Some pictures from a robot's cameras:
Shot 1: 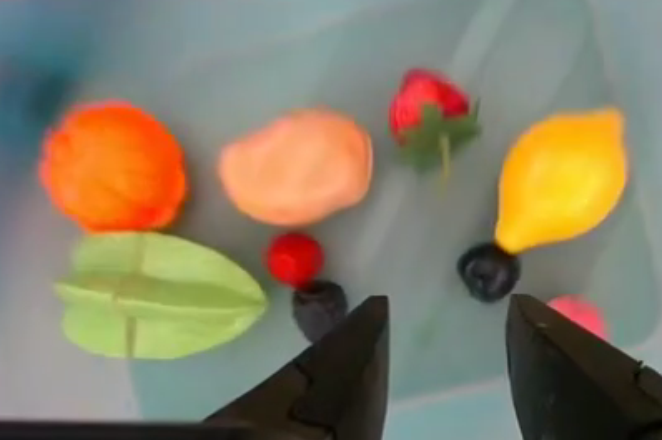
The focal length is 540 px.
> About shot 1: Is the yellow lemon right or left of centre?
Right.
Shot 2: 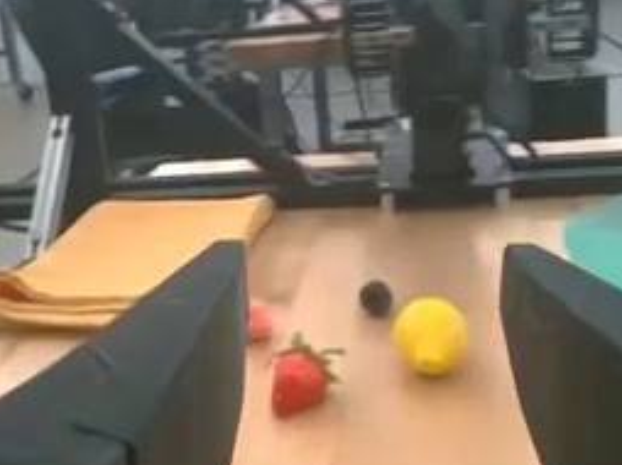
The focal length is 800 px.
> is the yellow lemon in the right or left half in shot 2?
Right.
